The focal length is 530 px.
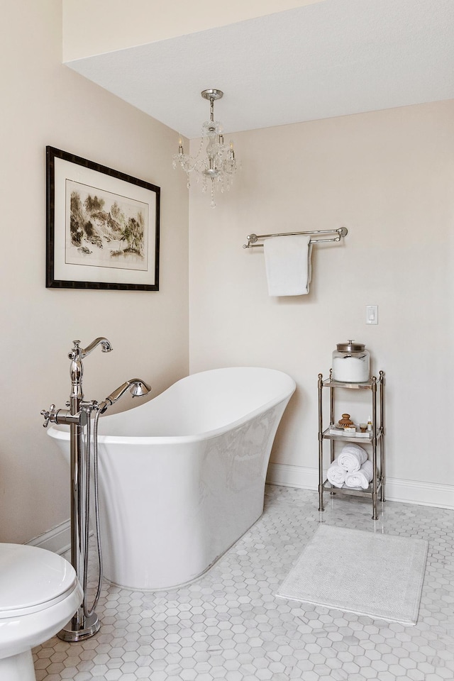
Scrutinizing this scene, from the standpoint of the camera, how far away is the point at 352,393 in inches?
128

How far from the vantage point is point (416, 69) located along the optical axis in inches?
102

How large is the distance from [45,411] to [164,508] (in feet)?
1.95

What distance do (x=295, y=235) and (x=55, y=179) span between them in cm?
143

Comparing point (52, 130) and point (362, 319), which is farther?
point (362, 319)

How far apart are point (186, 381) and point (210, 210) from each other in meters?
1.20

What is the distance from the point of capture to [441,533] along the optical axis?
2.73 meters

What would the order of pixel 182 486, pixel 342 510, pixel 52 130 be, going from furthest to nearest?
pixel 342 510 > pixel 52 130 > pixel 182 486

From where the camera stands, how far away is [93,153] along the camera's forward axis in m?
2.73

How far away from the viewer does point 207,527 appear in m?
2.29

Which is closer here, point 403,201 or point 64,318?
point 64,318

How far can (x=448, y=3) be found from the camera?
2002mm

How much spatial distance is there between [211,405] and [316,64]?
6.37ft

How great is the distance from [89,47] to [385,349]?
87.2 inches

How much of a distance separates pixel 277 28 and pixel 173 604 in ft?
7.70

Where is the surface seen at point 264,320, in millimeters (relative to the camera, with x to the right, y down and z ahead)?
(248, -128, 3488)

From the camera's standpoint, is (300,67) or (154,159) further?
(154,159)

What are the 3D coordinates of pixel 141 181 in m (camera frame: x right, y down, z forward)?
(-0.50, -0.93, 3.10)

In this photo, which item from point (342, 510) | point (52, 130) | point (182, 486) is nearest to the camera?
point (182, 486)

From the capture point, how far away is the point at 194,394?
10.7 feet

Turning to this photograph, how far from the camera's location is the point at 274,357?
137 inches

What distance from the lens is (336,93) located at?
2.88 m

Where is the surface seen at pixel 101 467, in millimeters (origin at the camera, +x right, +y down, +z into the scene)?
(-483, 488, 2043)
